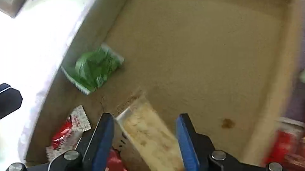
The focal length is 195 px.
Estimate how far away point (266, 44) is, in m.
0.153
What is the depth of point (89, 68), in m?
0.209
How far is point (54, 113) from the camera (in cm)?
22.1
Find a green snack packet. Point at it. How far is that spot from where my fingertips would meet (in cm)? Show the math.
Where the fingertips would meet: at (146, 122), depth ~ 12.9 cm
Green snack packet: at (97, 69), depth ~ 21.2 cm
Ahead = object depth - fingertip depth = 21.2 - 12.9 = 8.3 cm
Right of the fingertips ~ -5.4 cm
Down from the fingertips ~ -3.5 cm
Straight-line distance = sqrt(ahead**2 + right**2 + down**2) = sqrt(8.3**2 + (-5.4)**2 + (-3.5)**2) = 10.5 cm
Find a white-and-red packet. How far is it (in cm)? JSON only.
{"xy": [70, 131], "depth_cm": 19.9}
